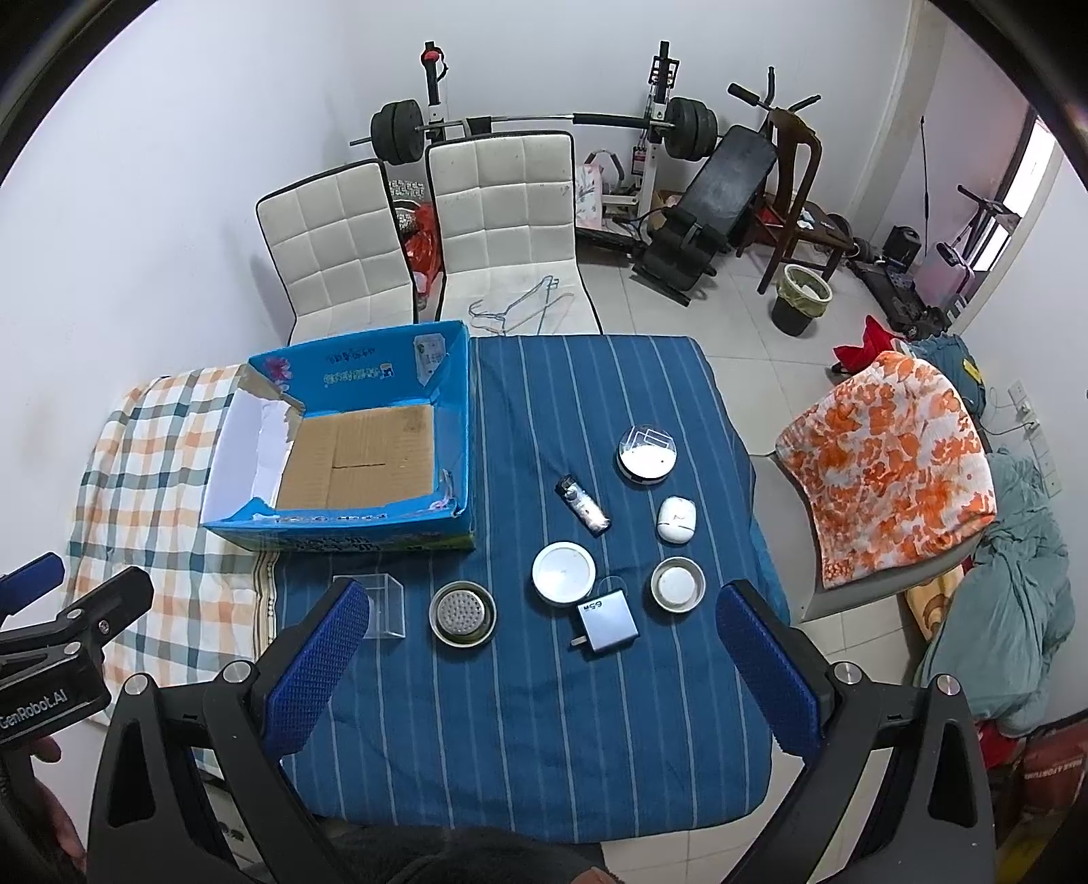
Query: Which has the larger distance to the camera, the blue striped cloth located at (544, 713) or the lighter located at (584, 505)? Reply in plain English.
Result: It's the lighter.
Query: Which has the larger distance to the camera, the perforated metal cup located at (462, 614) or the white earbud case located at (676, 518)? Reply in plain English.
Result: It's the white earbud case.
Query: Which has the larger distance to the camera, the grey charger located at (608, 627) or the dark round tin located at (647, 453)? Reply in plain English.
Result: It's the dark round tin.
Query: What's the straight distance from the lighter located at (584, 505) over to the dark round tin located at (647, 453)? Roughly is fine. Reply in plain English.
Result: About 104 mm apart.
Query: I'd like to know the width of the dark round tin located at (647, 453). Roughly is fine. Reply in plain English.
Result: Probably around 74 mm.
Query: How wide should I open the fingers to get around the white round tin located at (564, 571)? Roughly is fine. Reply in plain English.
Result: It's about 68 mm across.
Query: What's the distance to the white round tin located at (564, 571) from the camera position? Roughly is fine. Reply in plain English.
Result: It's roughly 432 mm from the lens.
